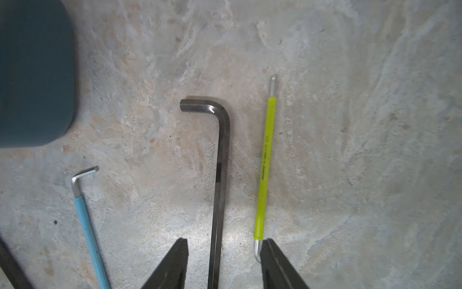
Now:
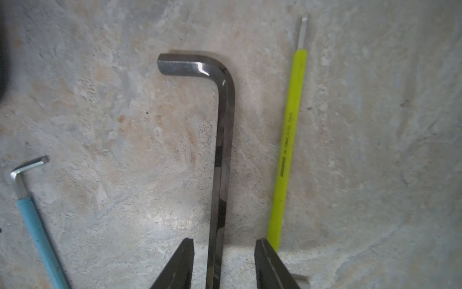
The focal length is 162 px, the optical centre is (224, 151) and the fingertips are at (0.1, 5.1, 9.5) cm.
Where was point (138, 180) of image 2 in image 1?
[161, 183]
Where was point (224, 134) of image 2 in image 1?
[223, 151]
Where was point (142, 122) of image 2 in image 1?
[166, 143]
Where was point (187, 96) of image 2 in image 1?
[198, 125]
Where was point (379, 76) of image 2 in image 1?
[325, 112]
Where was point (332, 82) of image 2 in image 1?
[294, 116]
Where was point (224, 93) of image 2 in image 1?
[223, 124]
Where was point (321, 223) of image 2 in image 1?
[294, 214]
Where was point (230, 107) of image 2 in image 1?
[227, 133]
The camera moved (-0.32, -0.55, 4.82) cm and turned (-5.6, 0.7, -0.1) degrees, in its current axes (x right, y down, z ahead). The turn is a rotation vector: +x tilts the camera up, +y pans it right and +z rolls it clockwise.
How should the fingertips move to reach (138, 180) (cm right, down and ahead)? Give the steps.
Match in image 1: (161, 183)
Lens distortion: small
Without the rotation = (161, 183) rotated by (5.6, -0.7, 0.1) degrees = (160, 167)
Disparity in x = 160 - 138 = 22 px
Pixels from centre = 160 - 224 = -64 px
Depth = (focal length * move right - pixels from centre * move ahead) / disparity = (162 * (-0.32) - (-64) * 4.82) / 22 = (-51.84 - (-308.48)) / 22 = 256.64 / 22 = 11.7 cm
Right of the camera ~ -6.3 cm
Down from the camera ~ 1.9 cm
Offset = (right, down, depth) - fingertips = (-6.3, 1.9, 11.7) - (0.1, 5.1, 9.5) = (-6.4, -3.2, 2.2) cm
Between the fingers? no
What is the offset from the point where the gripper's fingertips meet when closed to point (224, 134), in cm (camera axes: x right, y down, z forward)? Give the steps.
Match in image 1: (223, 151)
Lens distortion: small
Without the rotation = (223, 151) rotated by (5.6, -0.7, 0.1) degrees = (221, 135)
Disparity in x = 221 - 224 = -3 px, too small to triangulate
Estimated depth ~ 10.2 cm
Right of the camera = (x - centre x) * depth / focal length = (224 - 224) * 10.2 / 162 = 0.0 cm
Down from the camera = (y - centre y) * depth / focal length = (134 - 151) * 10.2 / 162 = -1.1 cm
Offset = (right, down, depth) - fingertips = (0.0, -1.1, 10.2) - (0.1, 5.1, 9.5) = (-0.1, -6.2, 0.7) cm
Between the fingers? no
